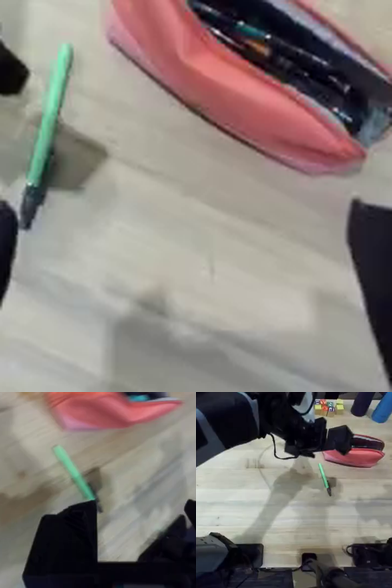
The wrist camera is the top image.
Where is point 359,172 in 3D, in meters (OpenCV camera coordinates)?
(0.125, -0.019, 0.561)

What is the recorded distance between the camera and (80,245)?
1.762ft

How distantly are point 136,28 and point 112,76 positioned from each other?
0.049 meters

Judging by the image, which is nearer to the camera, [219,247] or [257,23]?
[257,23]

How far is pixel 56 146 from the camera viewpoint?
21.49 inches

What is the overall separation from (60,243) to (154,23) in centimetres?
17.4

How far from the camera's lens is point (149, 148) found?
55.2 cm

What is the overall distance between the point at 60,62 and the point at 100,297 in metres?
0.179

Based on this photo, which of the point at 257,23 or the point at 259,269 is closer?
the point at 257,23

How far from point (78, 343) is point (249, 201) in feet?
0.535

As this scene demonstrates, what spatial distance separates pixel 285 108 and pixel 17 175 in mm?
207

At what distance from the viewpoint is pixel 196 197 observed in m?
0.549

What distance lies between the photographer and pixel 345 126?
1.718 ft

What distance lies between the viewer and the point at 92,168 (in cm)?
54.6

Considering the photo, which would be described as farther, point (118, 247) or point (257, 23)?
point (118, 247)

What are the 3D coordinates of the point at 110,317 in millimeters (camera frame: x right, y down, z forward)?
(-62, 88, 531)

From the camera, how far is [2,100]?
548mm

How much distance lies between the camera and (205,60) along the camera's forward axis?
0.482 meters

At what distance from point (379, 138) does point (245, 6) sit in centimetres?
14.0

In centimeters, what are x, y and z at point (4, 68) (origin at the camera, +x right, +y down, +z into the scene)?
(-9.5, -6.3, 35.7)

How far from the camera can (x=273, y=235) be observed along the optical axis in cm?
54.9
